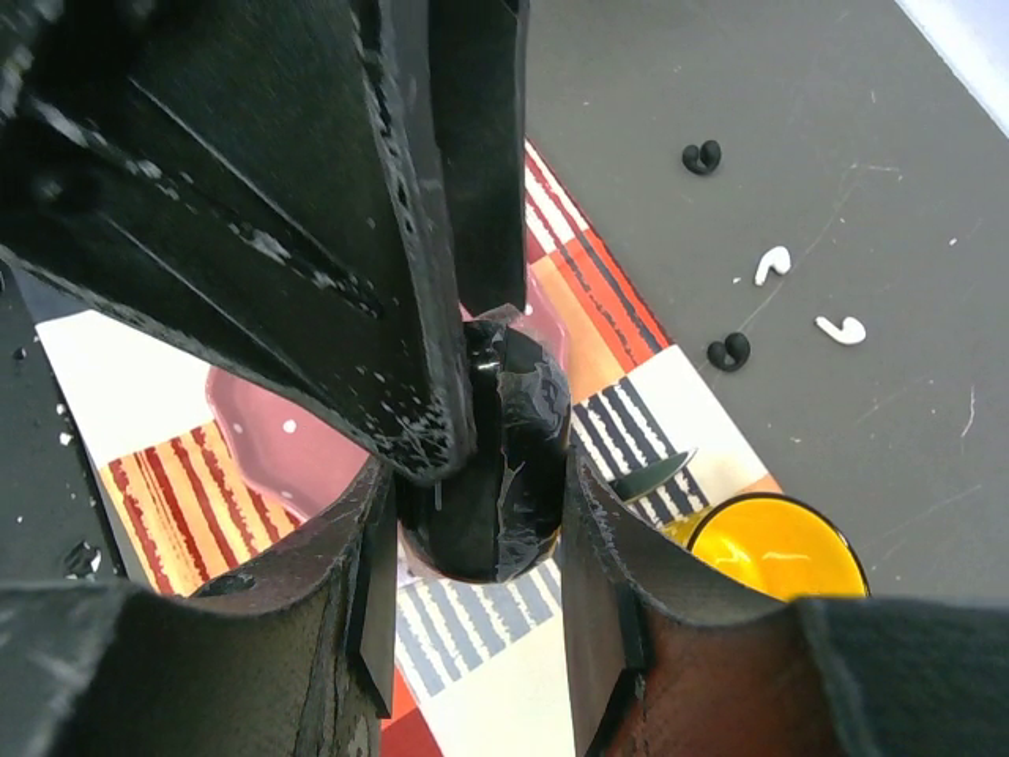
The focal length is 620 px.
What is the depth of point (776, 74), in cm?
48.9
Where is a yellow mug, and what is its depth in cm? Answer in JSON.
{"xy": [768, 543], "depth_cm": 31.6}
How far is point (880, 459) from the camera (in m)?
0.390
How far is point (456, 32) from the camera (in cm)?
13.2
